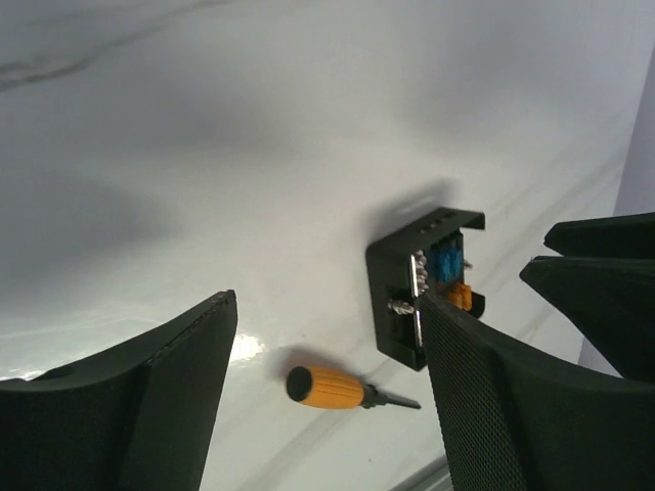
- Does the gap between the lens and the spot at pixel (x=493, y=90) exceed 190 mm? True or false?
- true
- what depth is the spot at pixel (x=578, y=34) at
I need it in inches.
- About 15 in.
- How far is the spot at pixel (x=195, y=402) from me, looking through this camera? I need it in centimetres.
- I'd say 11 cm.
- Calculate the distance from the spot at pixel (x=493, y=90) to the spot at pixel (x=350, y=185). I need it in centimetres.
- About 16 cm.
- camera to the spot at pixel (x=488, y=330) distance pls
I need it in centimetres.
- I'd say 10 cm.
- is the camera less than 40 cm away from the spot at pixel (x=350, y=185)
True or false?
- true
